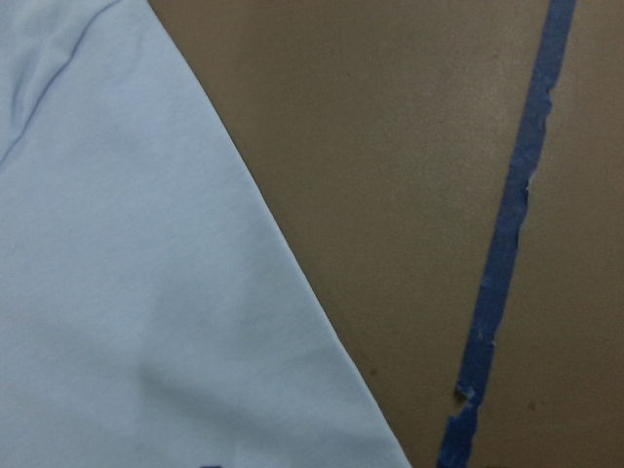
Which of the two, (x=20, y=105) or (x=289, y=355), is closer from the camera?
(x=289, y=355)

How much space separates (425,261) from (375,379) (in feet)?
0.152

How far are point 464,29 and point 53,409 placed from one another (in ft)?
0.716

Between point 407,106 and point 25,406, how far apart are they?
185 mm

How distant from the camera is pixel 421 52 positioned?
184 millimetres

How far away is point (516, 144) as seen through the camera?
0.569ft

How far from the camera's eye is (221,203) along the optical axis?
17.7cm

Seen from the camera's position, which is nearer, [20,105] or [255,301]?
[255,301]

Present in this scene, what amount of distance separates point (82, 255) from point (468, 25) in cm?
18.1

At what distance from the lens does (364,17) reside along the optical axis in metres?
0.189

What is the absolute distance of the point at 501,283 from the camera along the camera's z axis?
164 millimetres

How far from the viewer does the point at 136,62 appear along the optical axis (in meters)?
0.191

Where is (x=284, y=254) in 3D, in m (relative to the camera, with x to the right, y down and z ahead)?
(-0.011, 0.009, 0.171)

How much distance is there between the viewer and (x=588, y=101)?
0.174 metres

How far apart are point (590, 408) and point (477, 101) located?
118mm

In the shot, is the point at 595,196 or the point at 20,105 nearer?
the point at 595,196

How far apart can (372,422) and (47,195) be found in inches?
6.07

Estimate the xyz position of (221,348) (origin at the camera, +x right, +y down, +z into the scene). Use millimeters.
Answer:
(-34, 43, 167)

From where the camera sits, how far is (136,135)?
186 millimetres

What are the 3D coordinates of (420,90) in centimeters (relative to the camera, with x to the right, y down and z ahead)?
(4.3, -5.7, 18.1)

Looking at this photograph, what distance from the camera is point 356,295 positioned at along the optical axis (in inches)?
6.57
